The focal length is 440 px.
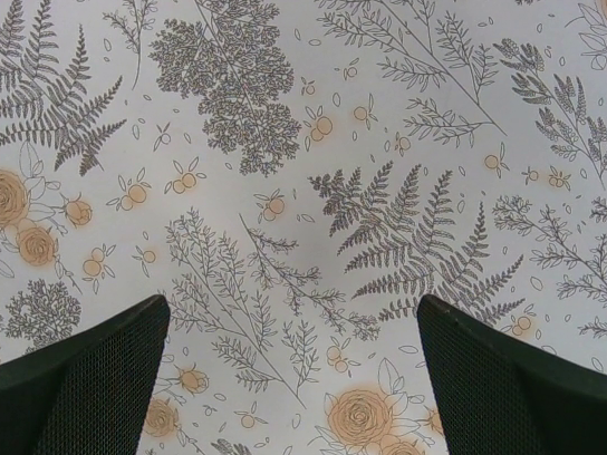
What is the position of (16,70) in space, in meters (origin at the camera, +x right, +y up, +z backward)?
(-0.194, 0.106, -0.295)

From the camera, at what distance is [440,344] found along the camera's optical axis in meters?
0.127

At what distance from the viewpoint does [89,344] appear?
9.7 cm

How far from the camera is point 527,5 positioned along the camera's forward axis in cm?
27.5

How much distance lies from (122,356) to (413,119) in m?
0.231

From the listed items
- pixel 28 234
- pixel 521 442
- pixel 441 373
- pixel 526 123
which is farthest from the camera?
pixel 28 234

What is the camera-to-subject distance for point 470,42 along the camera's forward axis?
10.94 inches

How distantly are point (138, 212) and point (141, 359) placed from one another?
191mm

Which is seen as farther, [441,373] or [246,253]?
[246,253]

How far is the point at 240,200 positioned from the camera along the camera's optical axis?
0.951 feet

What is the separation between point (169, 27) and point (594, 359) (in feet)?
1.151

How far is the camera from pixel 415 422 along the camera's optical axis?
0.289m

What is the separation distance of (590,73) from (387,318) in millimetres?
197

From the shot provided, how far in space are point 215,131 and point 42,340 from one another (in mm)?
192

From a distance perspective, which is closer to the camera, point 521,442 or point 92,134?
point 521,442

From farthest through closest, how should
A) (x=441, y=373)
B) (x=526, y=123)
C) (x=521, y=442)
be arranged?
(x=526, y=123), (x=441, y=373), (x=521, y=442)

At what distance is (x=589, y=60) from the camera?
0.900 ft

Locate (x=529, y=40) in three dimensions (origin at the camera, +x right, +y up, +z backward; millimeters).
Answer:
(139, 115, -276)

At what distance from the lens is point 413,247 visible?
0.934ft

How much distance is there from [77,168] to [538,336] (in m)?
0.326

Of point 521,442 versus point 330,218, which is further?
point 330,218

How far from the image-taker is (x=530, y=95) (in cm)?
27.7

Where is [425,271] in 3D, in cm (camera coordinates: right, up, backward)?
(7.9, -2.9, -28.5)
